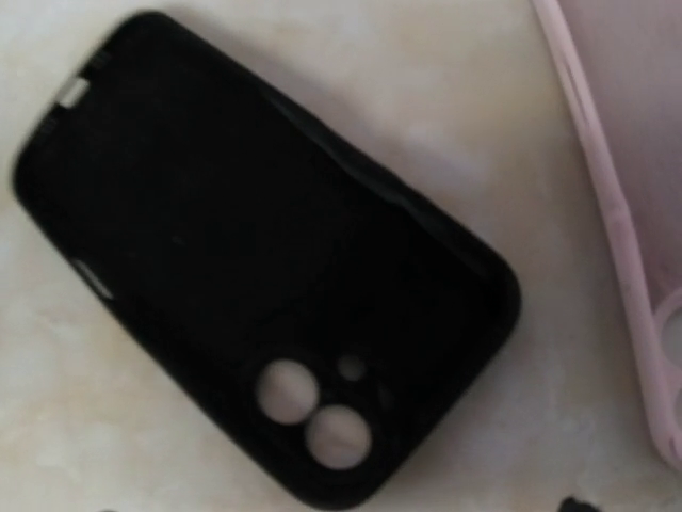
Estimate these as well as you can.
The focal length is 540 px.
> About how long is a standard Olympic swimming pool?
50 metres
> distance from camera to the pink case at (x=639, y=118)? No need to be exact.
0.13 metres
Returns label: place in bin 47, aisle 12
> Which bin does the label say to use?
Bin 47
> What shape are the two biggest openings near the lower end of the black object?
They are round.
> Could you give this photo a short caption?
A black phone case lies on a pale mottled surface beside part of a pink one.
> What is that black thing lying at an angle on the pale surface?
A phone case
